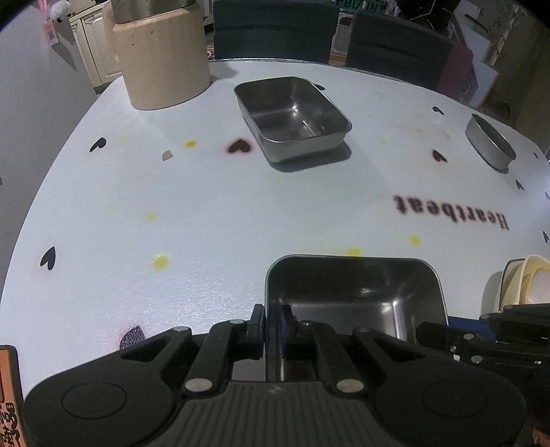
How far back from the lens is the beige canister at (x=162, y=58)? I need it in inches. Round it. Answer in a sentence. In this image, the depth of the beige canister at (x=162, y=58) is roughly 10 inches.
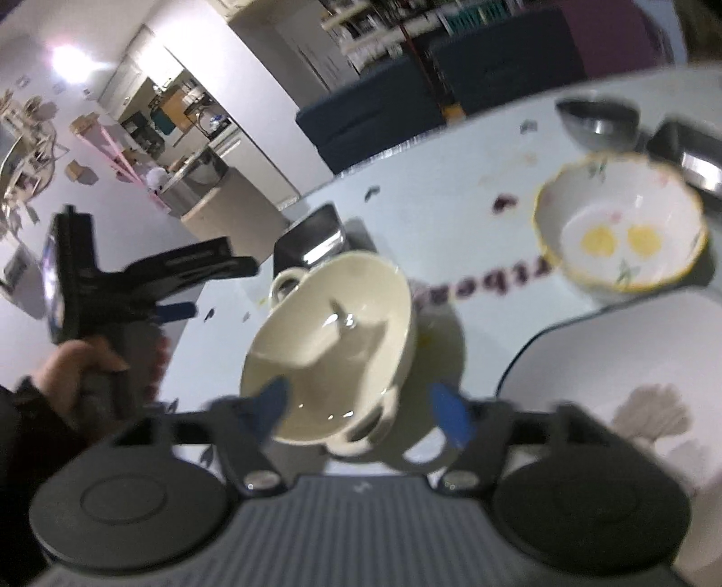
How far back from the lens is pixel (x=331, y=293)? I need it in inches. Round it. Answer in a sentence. In this image, the depth of pixel (x=331, y=293) is roughly 13 inches.
